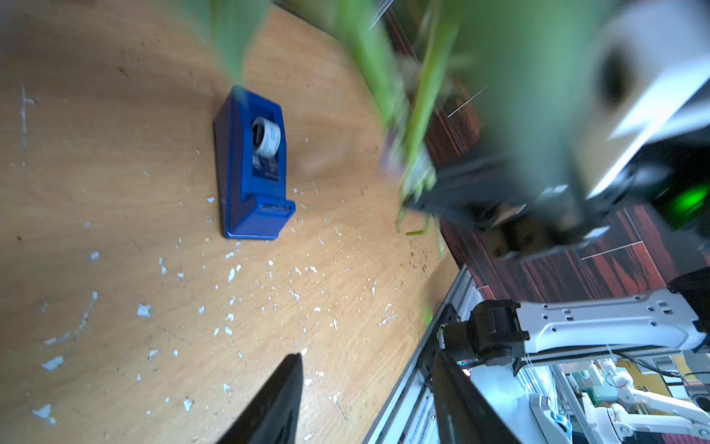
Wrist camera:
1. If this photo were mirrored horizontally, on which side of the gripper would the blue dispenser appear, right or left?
Right.
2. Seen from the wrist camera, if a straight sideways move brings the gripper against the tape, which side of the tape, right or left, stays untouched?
Left.
